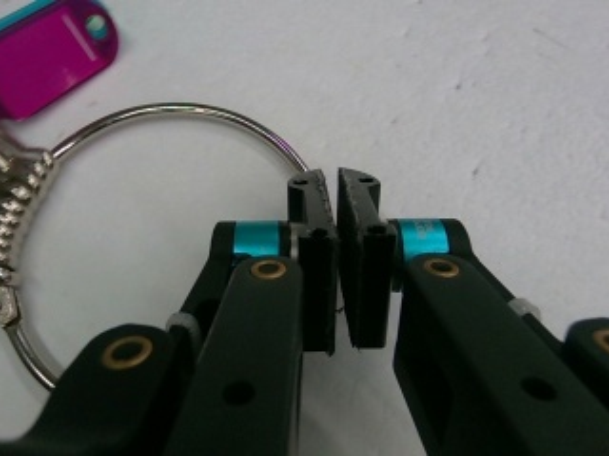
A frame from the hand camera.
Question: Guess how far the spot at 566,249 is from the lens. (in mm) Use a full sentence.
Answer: The spot at 566,249 sits 115mm from the camera.

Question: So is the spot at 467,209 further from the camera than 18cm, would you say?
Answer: No

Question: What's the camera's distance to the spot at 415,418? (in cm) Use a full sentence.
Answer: From the viewpoint of this photo, the spot at 415,418 is 7.6cm away.

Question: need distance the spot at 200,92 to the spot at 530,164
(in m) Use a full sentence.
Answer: The segment joining the spot at 200,92 and the spot at 530,164 has a length of 0.104m.

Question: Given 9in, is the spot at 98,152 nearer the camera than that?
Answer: Yes

